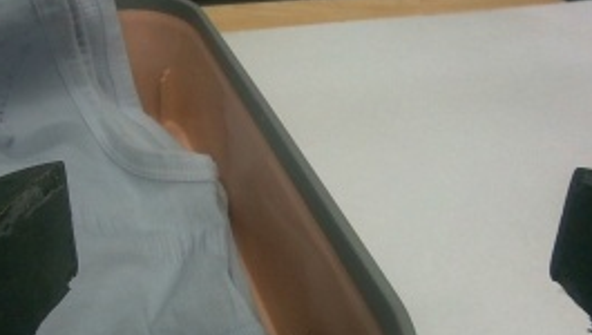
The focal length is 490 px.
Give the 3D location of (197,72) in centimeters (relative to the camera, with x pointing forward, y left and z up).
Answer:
(28.5, 5.9, 5.6)

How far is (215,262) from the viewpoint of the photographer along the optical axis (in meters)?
0.20

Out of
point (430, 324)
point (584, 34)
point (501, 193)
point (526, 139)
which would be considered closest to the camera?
point (430, 324)

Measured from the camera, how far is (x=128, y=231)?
0.20 meters

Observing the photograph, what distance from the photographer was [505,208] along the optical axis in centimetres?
32.4

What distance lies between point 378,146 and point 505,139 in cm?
10.7

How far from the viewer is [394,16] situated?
0.57m

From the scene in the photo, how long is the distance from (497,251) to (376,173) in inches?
3.45

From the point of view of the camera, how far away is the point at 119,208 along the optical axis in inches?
8.27

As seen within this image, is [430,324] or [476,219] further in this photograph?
[476,219]

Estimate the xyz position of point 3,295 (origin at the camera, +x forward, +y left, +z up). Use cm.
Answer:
(6.5, 4.1, -1.8)

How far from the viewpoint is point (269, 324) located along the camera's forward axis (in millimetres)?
231

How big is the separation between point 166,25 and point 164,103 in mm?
54

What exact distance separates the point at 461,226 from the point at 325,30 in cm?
25.7

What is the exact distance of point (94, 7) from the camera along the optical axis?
262mm

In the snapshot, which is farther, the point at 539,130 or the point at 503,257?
the point at 539,130

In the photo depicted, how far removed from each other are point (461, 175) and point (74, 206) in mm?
252

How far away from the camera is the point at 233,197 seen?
25.9 centimetres

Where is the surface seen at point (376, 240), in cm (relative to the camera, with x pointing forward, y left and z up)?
(28.6, -4.6, -4.2)

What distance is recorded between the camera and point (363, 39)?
1.562 feet

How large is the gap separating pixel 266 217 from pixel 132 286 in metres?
0.07

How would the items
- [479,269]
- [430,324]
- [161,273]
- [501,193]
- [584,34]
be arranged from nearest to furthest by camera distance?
[161,273] < [430,324] < [479,269] < [501,193] < [584,34]

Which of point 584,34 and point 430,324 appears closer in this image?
point 430,324
